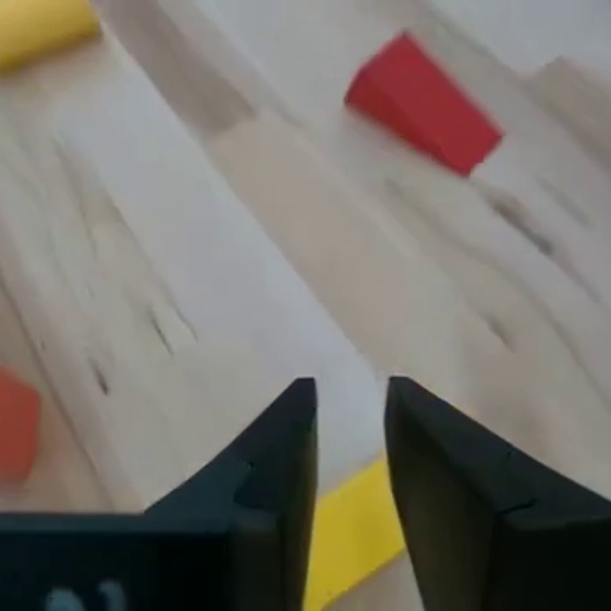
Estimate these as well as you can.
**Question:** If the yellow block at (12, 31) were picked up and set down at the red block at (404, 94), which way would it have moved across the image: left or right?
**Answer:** right

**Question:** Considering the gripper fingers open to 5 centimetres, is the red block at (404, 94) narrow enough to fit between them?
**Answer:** Yes.

